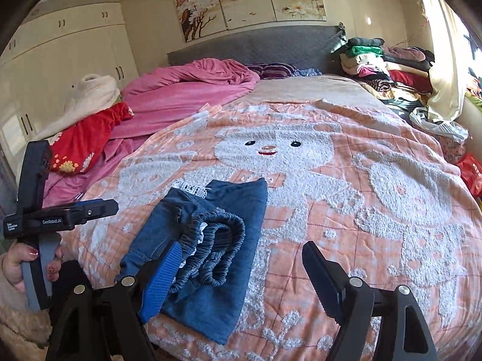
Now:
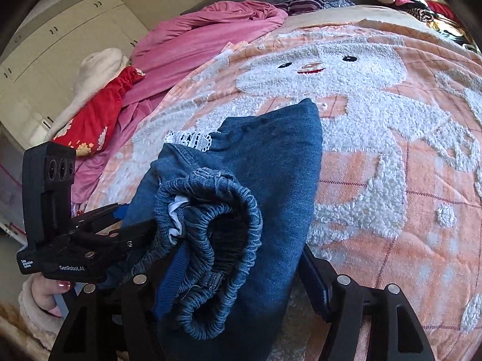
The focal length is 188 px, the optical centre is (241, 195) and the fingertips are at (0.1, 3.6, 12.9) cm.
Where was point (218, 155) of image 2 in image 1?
[209, 202]
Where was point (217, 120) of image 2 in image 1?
[201, 178]
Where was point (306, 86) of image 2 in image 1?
[262, 165]
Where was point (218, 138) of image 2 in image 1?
[210, 192]
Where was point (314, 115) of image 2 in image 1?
[265, 187]
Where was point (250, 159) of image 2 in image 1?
[230, 206]
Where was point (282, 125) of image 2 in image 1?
[248, 190]
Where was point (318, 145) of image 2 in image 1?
[265, 202]
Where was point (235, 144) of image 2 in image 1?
[221, 197]
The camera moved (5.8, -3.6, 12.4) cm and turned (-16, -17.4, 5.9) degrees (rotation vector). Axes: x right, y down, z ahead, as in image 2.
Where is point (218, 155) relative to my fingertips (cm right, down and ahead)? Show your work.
Match in image 1: (209, 202)
Lens distortion: small
With the camera's turn undone = (209, 202) rotated by (16, 17.4, -5.9) degrees = (265, 149)
Disparity in x = 265 - 218 = 47 px
Pixels from centre = 265 - 241 = 24 px
Depth = (focal length * move right - pixels from centre * move ahead) / disparity = (188 * 5.8 - 24 * 12.4) / 47 = (1090.4 - 297.6) / 47 = 792.8 / 47 = 16.9 cm
Right of the camera = (x - centre x) * depth / focal length = (218 - 241) * 16.9 / 188 = -2.1 cm
Down from the camera = (y - centre y) * depth / focal length = (155 - 195) * 16.9 / 188 = -3.6 cm
From the fingertips = (right, down, depth) - fingertips = (-2.1, -3.6, 16.9) - (0.1, 3.6, 12.9) = (-2.2, -7.2, 4.0) cm
Between the fingers? no
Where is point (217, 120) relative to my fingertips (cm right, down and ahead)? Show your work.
Match in image 1: (201, 178)
Lens distortion: small
With the camera's turn undone = (201, 178) rotated by (16, 17.4, -5.9) degrees = (254, 124)
Disparity in x = 254 - 217 = 37 px
Pixels from centre = 254 - 241 = 13 px
Depth = (focal length * move right - pixels from centre * move ahead) / disparity = (188 * 5.8 - 13 * 12.4) / 37 = (1090.4 - 161.2) / 37 = 929.2 / 37 = 25.1 cm
Right of the camera ≈ -3.5 cm
Down from the camera ≈ -10.7 cm
From the fingertips = (right, down, depth) - fingertips = (-3.5, -10.7, 25.1) - (0.1, 3.6, 12.9) = (-3.6, -14.3, 12.2) cm
Between the fingers? no
